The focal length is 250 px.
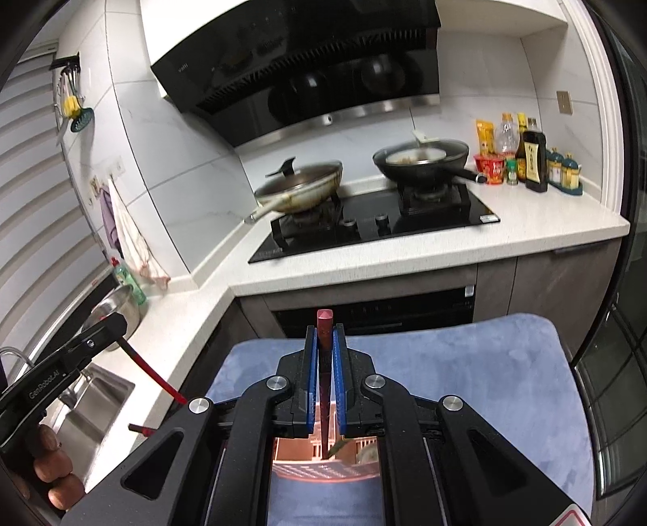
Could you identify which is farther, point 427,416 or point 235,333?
point 235,333

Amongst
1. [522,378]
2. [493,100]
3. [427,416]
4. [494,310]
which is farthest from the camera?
[493,100]

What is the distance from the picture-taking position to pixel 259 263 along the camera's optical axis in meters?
0.760

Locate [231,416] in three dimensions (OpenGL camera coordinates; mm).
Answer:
(-30, -47, -67)

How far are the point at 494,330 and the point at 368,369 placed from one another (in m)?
0.414

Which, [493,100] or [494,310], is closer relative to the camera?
[494,310]

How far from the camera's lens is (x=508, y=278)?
54.0 centimetres

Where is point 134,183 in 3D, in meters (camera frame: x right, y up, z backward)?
(-0.577, 0.267, -0.562)

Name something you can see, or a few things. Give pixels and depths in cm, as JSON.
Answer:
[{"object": "dark red chopstick", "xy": [324, 356], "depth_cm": 11.6}]

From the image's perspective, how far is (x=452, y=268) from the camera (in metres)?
0.557

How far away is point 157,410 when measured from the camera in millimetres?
378

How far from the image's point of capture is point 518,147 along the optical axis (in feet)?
2.145

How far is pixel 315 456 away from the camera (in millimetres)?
257

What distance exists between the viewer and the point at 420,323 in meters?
0.672

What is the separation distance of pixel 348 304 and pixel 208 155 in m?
0.784

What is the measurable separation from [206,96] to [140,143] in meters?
0.279

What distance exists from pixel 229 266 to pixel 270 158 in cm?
55.7

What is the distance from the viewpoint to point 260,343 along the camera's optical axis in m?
0.544
